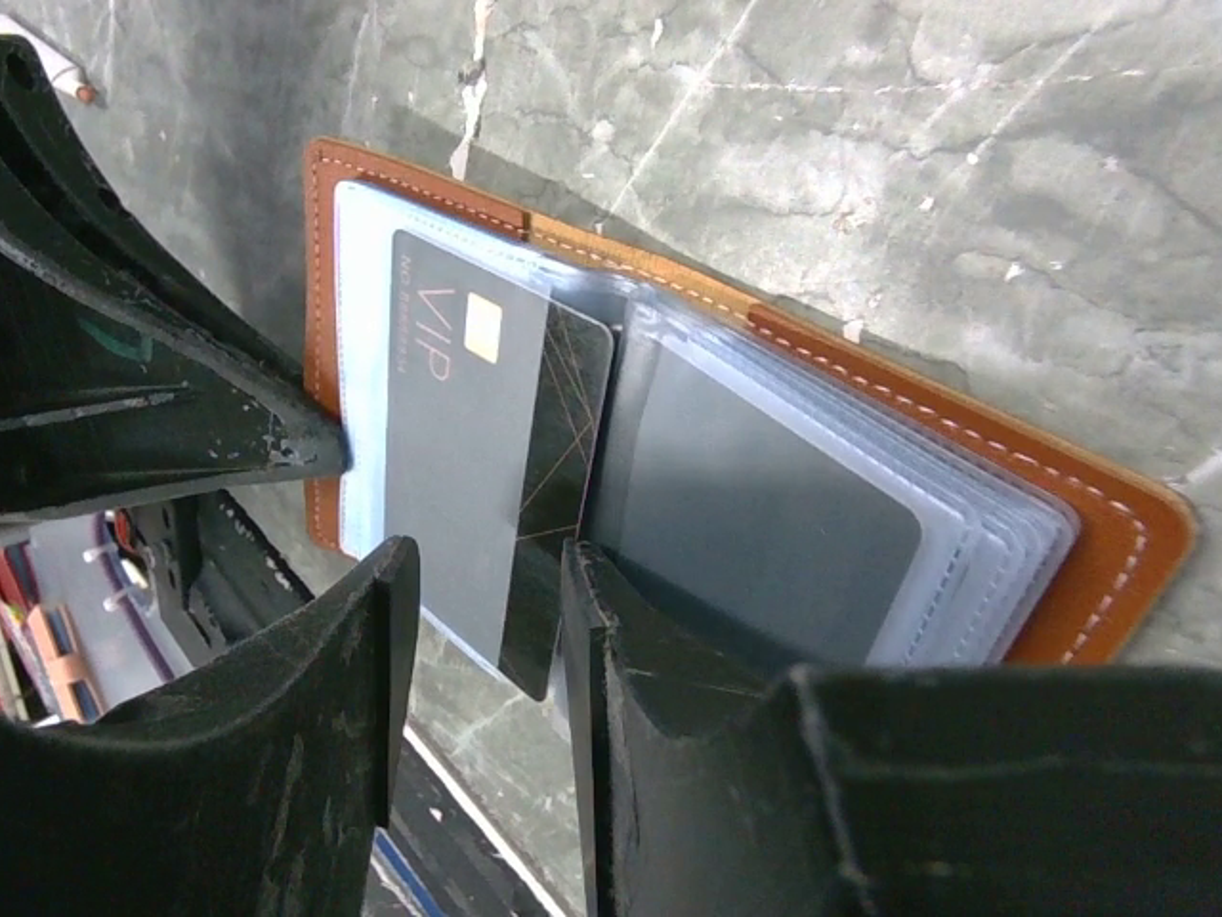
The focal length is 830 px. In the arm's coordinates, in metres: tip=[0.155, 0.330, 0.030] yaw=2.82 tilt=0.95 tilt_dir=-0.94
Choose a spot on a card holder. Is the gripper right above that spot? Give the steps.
Card holder: pixel (1135, 539)
Where the gripper would land: (535, 540)
Gap right in the image: about 0.087 m
Gap up in the image: about 0.030 m
Image right, in the arm's axes = (cos(yaw), sin(yaw)) = (cos(2.82), sin(2.82)) = (-0.949, 0.316)
Image up, in the arm's axes = (-sin(yaw), cos(yaw)) = (-0.316, -0.949)
Move = gap right * image right + gap up * image up = 0.087 * (-0.949, 0.316) + 0.030 * (-0.316, -0.949) = (-0.092, -0.001) m
New position = tip + move = (0.155, 0.330) + (-0.092, -0.001) = (0.063, 0.329) m
Length of the move = sqrt((-0.092)^2 + (-0.001)^2) = 0.092 m
Lined up (within 0.02 m)? 0.092 >= 0.02, so no
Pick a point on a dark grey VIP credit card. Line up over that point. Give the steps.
Dark grey VIP credit card: pixel (499, 358)
Where the gripper would land: (535, 540)
Gap right in the image: about -0.007 m
Gap up in the image: about 0.034 m
Image right, in the arm's axes = (cos(yaw), sin(yaw)) = (cos(2.82), sin(2.82)) = (-0.949, 0.316)
Image up, in the arm's axes = (-sin(yaw), cos(yaw)) = (-0.316, -0.949)
Move = gap right * image right + gap up * image up = -0.007 * (-0.949, 0.316) + 0.034 * (-0.316, -0.949) = (-0.004, -0.034) m
New position = tip + move = (0.155, 0.330) + (-0.004, -0.034) = (0.151, 0.296) m
Length of the move = sqrt((-0.004)^2 + (-0.034)^2) = 0.034 m
Lined up to begin with (within 0.02 m)? 0.034 >= 0.02, so no
